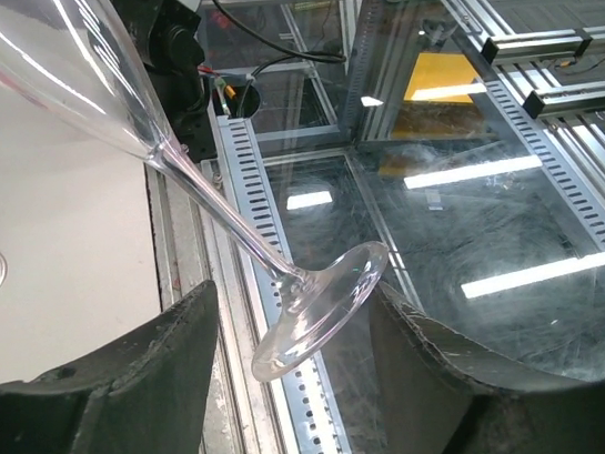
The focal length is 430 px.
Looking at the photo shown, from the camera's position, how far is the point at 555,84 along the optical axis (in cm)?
64.2

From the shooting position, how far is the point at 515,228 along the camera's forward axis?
0.48 m

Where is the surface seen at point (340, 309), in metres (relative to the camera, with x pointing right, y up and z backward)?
(0.013, -0.029, -0.152)

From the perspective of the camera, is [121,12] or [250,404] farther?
[121,12]

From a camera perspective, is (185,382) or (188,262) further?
(188,262)

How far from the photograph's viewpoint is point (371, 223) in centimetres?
46.6

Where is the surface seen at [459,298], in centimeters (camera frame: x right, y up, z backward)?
(15.5, -7.0, -42.5)

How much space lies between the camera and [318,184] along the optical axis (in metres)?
0.49

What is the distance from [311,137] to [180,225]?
19.5cm

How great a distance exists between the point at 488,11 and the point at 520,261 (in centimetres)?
49.7

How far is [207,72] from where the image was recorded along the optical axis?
1.833 ft

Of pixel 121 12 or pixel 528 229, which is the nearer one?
pixel 121 12

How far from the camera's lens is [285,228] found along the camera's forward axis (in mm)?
453

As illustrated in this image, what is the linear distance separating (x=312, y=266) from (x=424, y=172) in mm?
191

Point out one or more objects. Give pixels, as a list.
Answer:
- stem (218, 209)

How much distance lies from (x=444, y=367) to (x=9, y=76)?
6.05 inches

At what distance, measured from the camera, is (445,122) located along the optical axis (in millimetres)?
569

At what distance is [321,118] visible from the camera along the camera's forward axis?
1.808ft
